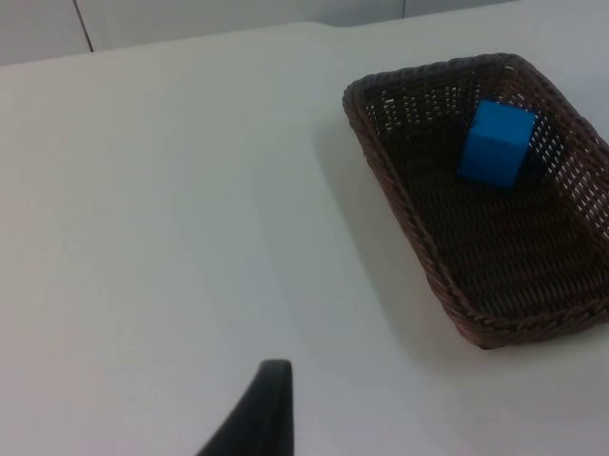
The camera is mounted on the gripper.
The spot at <347, 58> is at a depth of 27 in.
Along the optical axis, the spot at <381, 57> lies beyond the spot at <124, 382> by 11 in.
The camera is separated from the spot at <484, 145> by 20 in.
The segment joining the spot at <124, 382> and the spot at <347, 58> has a length of 18 in.
From the spot at <13, 34> to the spot at <484, 145> it is 20 in.
Relative to the camera, the spot at <126, 182> sits at a depth of 22 in.
The range from the camera to the spot at <13, 34> is 25 in.
The camera is separated from the spot at <63, 192> by 21 in.
